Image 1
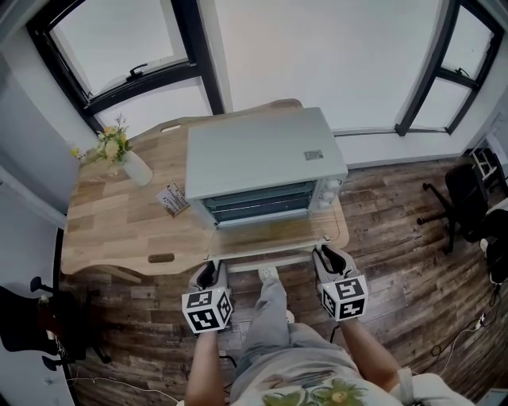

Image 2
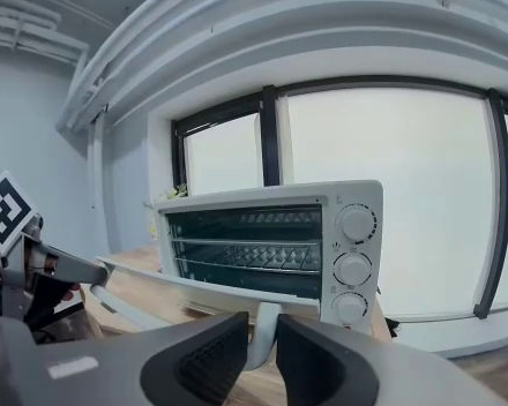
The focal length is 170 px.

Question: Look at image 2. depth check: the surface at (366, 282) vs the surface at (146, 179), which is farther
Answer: The surface at (146, 179)

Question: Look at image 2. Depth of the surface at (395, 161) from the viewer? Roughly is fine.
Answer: 90 cm

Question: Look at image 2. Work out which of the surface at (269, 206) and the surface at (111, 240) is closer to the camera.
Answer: The surface at (269, 206)

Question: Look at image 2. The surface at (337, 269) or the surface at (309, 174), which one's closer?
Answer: The surface at (337, 269)

